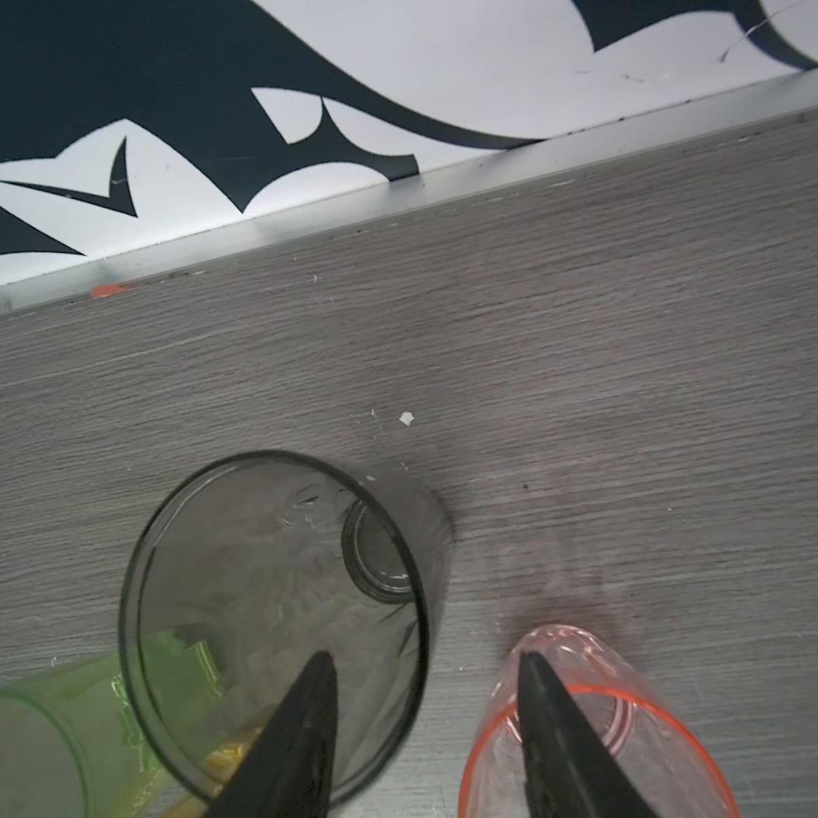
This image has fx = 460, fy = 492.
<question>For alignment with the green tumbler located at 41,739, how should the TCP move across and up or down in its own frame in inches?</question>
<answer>Left: 6.0 inches, down: 4.0 inches</answer>
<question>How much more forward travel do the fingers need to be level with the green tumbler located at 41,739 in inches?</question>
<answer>Approximately 1.8 inches</answer>
